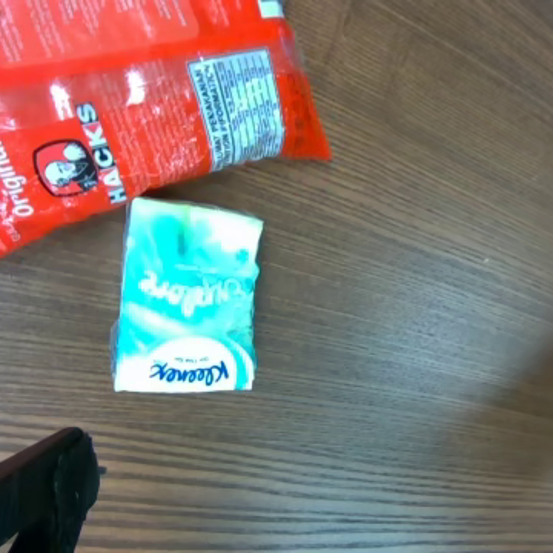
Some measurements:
In reality, the packet at column 182, row 335 is 0.05 m wide.
Lengthwise, the packet at column 182, row 335 comes in at around 0.07 m.
The direct distance between the packet at column 182, row 335 and the red snack bag at column 96, row 99 works out to 0.09 m.
